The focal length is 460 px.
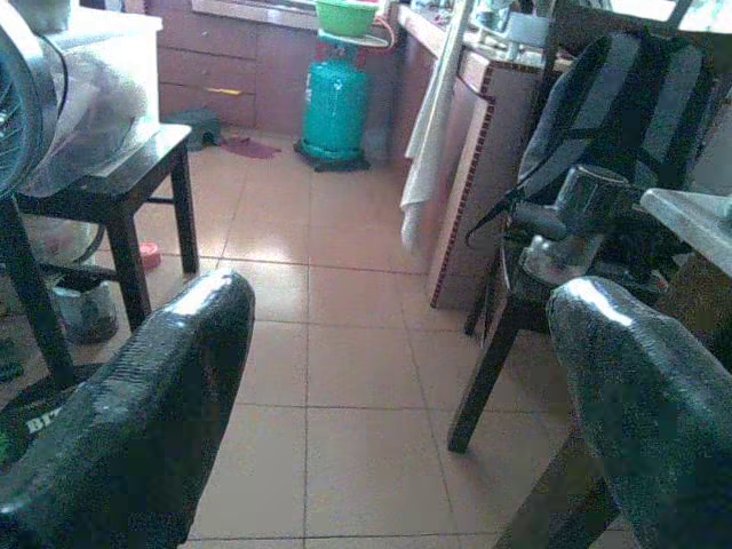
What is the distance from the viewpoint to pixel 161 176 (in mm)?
942

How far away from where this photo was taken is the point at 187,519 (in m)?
0.072

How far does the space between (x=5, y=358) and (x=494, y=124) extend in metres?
1.160

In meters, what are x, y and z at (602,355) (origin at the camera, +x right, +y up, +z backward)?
(0.041, -0.015, -0.080)

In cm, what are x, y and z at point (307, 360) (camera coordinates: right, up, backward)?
(-13.8, -22.0, -109.7)

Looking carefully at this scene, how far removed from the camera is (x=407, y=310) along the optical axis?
1.302 meters

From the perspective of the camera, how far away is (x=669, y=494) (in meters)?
0.065

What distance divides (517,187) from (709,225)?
1.911 ft

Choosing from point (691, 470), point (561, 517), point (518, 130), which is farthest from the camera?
point (518, 130)

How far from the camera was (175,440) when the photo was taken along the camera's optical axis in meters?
0.065

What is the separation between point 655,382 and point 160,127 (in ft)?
3.766

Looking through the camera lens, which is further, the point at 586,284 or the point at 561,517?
the point at 561,517

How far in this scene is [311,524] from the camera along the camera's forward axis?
80.4cm

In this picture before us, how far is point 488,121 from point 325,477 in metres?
0.838

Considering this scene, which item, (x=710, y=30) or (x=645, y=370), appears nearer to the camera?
(x=645, y=370)

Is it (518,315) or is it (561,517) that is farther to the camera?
(518,315)

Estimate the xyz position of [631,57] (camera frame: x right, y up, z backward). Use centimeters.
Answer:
(49.6, 39.1, -85.3)

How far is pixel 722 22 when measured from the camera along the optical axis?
3.188 feet

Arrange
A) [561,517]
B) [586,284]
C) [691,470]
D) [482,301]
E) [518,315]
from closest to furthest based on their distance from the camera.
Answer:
[691,470]
[586,284]
[561,517]
[518,315]
[482,301]

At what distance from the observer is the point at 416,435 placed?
974mm

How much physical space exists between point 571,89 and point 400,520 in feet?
2.856

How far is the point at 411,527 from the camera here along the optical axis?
2.705 ft

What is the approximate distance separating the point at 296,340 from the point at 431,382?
13.55 inches
